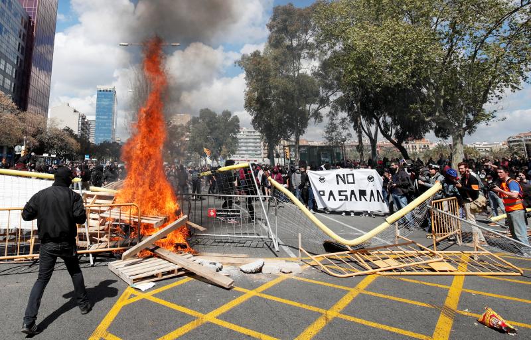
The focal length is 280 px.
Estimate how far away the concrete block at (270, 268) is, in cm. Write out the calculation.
Edges: (261, 268), (279, 268)
Actual size ≈ 31.0 cm
Apparent size = 279 - 261 = 18 px
Depth = focal length × actual size / apparent size = 280 × 31.0 / 18 = 482.2 cm
